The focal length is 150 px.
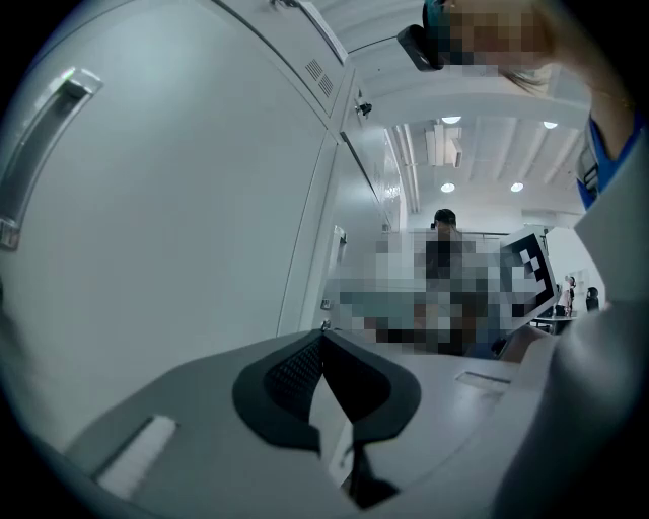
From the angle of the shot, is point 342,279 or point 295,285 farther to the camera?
point 342,279

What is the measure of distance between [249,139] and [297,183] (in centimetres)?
6.5

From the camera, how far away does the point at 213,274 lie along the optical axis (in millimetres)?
92

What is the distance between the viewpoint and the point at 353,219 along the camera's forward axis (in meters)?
0.271

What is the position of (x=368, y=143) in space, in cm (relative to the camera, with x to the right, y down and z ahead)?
(11.5, -30.2, 34.1)

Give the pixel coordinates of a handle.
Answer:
(40, 152)

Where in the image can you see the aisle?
[445, 283]

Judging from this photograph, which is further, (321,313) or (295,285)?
(321,313)

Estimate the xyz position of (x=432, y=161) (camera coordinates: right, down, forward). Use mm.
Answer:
(3493, -3131, 3901)

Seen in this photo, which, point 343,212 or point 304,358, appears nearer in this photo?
point 304,358

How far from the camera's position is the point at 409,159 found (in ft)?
12.677

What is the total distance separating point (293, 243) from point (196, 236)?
89mm

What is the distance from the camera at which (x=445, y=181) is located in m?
4.384

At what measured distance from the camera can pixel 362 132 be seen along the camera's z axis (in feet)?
1.000

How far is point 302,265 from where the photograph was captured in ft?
0.551

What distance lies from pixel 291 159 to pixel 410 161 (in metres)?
5.444

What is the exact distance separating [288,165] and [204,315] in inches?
5.99

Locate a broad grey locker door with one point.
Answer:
(172, 203)

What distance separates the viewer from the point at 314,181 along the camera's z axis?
17.8 cm

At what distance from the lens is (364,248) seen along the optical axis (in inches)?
12.63
